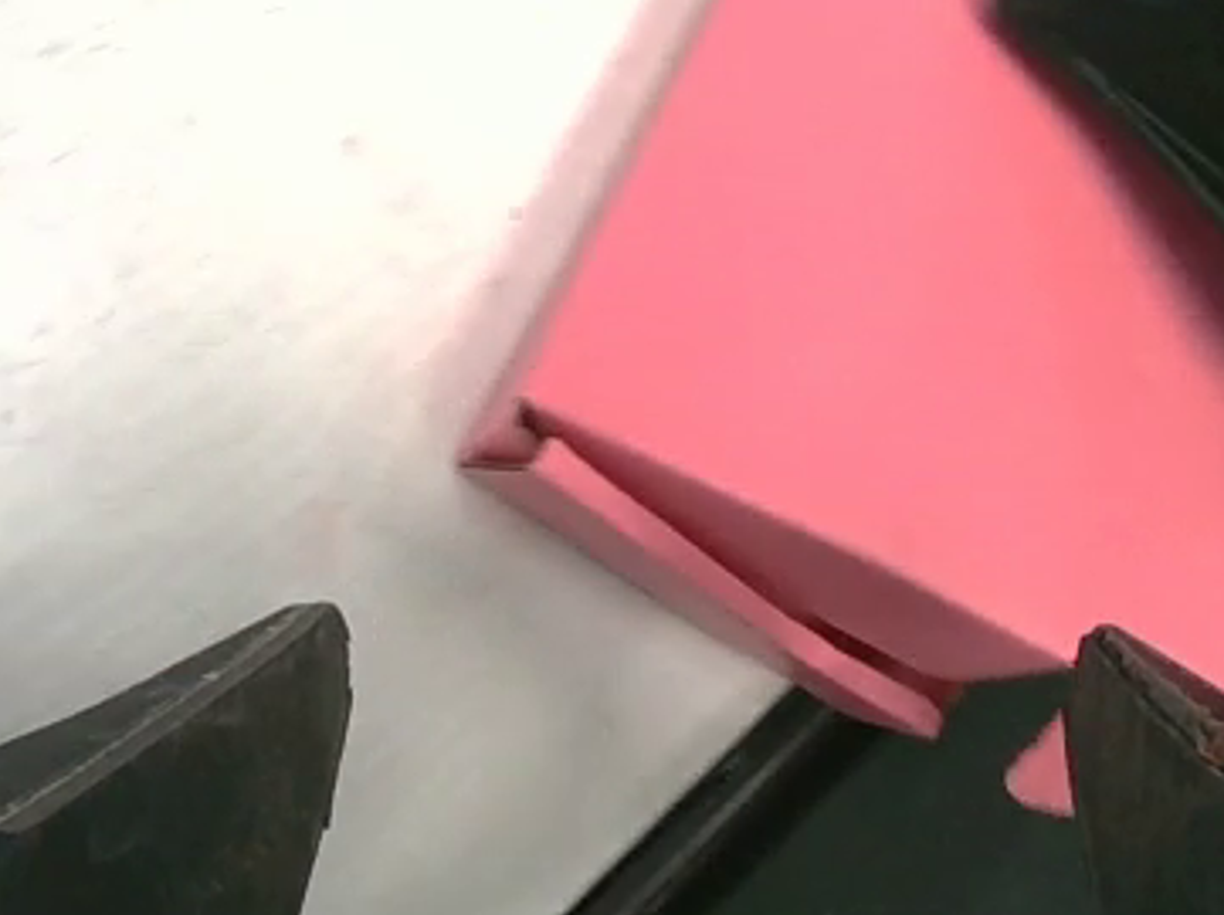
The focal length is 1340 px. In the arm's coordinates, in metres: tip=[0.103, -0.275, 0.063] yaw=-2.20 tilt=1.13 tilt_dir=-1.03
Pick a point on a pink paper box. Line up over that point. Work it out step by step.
Pink paper box: pixel (900, 377)
Where the gripper would land: (491, 640)
Gap right in the image ≈ 0.042 m
Gap up in the image ≈ 0.036 m
Image right, in the arm's axes = (cos(yaw), sin(yaw)) = (cos(-2.20), sin(-2.20)) = (-0.589, -0.808)
Image up, in the arm's axes = (-sin(yaw), cos(yaw)) = (0.808, -0.589)
Move = gap right × image right + gap up × image up = 0.042 × (-0.589, -0.808) + 0.036 × (0.808, -0.589) = (0.004, -0.055) m
New position = tip + move = (0.103, -0.275) + (0.004, -0.055) = (0.107, -0.330) m
Distance to move = √(0.004² + (-0.055)²) = 0.055 m
Lined up to begin with (within 0.02 m)? 0.055 ≥ 0.02, so no
